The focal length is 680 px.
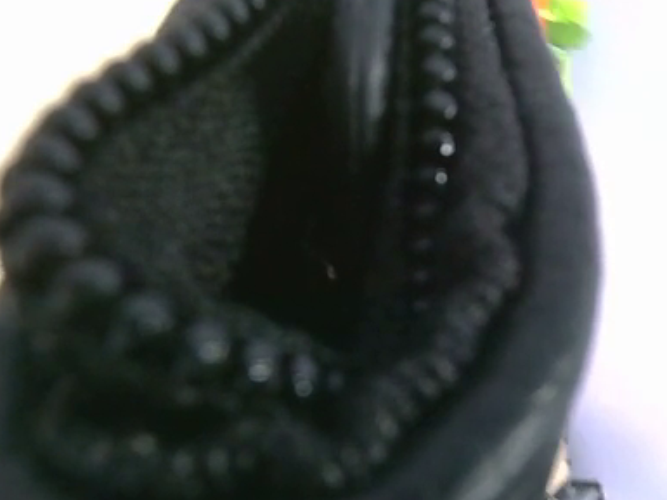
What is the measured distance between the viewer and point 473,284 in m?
0.07

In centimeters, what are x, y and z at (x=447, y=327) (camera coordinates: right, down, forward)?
(1.2, 0.8, 6.7)

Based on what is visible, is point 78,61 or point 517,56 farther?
point 78,61

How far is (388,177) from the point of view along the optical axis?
3.17 inches

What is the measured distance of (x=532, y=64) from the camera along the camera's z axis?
0.08 metres

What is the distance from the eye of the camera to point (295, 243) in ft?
0.29

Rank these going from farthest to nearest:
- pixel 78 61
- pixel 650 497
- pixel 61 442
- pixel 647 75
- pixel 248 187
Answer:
pixel 650 497 > pixel 647 75 > pixel 78 61 > pixel 248 187 > pixel 61 442

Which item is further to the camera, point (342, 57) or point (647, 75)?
point (647, 75)

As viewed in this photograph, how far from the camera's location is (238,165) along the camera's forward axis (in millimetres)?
81

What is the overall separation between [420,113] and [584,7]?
0.74m

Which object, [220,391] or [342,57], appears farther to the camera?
[342,57]

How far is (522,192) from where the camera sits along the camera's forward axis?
70mm

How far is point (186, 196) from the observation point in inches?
2.97

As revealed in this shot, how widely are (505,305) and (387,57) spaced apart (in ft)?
0.11

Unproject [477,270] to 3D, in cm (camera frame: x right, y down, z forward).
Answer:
(1.5, 0.2, 6.8)

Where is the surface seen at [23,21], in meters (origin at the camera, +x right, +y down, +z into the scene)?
(-0.172, -0.127, 0.414)

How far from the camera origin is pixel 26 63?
0.41 m

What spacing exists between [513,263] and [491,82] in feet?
0.07

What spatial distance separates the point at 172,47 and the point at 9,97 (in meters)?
0.37

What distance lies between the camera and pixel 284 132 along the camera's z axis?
8.6 centimetres

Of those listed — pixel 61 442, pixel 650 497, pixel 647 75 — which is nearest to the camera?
pixel 61 442

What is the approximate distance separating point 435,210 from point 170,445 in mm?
36
